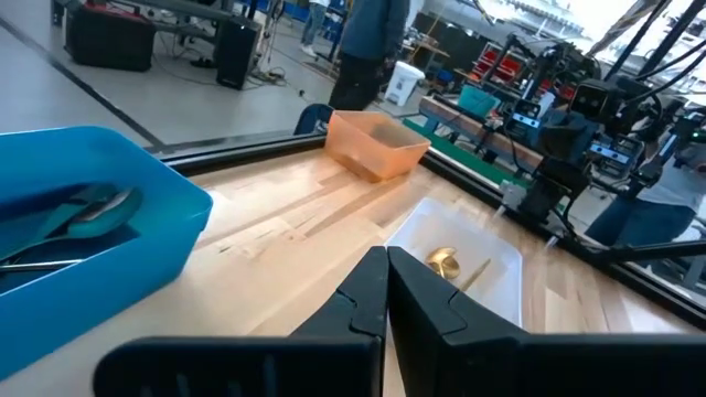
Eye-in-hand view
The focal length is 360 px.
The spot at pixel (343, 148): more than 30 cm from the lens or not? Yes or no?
yes
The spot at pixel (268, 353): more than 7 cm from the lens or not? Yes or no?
no
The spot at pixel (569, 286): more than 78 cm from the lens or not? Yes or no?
no
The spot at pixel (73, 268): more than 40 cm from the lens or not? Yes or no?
no
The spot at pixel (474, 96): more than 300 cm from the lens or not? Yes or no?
no
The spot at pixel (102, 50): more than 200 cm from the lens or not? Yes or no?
yes
